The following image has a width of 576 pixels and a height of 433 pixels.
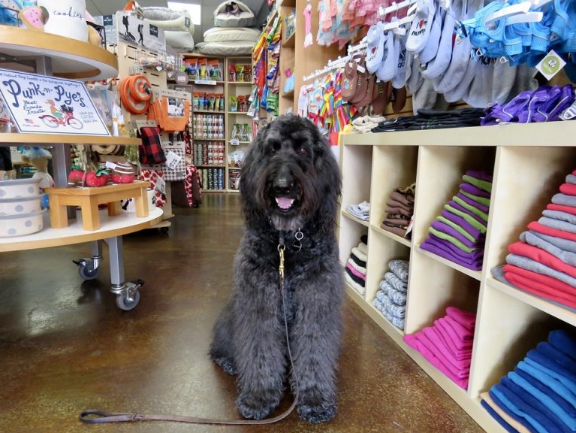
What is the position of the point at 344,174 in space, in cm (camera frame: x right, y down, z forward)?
(38, -28, 249)

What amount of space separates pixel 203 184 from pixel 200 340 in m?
6.26

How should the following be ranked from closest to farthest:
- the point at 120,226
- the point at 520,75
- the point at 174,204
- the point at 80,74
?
the point at 520,75
the point at 120,226
the point at 80,74
the point at 174,204

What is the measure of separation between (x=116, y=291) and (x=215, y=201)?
4.41m

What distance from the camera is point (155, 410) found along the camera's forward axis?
4.47 feet

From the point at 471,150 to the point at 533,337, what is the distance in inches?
31.6

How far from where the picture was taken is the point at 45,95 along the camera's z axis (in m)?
1.71

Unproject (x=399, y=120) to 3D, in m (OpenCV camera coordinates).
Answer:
(0.56, -0.48, 1.84)

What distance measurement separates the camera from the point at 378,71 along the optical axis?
2.03m

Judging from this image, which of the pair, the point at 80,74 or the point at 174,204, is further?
the point at 174,204

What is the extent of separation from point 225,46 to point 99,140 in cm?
587

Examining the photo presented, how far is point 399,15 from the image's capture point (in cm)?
214

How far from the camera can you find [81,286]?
254 cm

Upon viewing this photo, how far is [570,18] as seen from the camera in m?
1.05

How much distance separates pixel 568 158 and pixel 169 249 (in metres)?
3.10

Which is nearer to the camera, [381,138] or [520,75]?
[520,75]

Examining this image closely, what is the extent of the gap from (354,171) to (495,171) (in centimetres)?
135

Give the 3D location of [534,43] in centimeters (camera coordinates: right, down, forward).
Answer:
(75, -52, 112)

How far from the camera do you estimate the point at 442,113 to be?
1.57 metres

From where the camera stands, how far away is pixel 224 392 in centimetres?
147

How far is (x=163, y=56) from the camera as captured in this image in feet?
14.1

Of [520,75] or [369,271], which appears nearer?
[520,75]

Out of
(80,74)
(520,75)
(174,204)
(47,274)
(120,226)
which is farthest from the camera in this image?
(174,204)
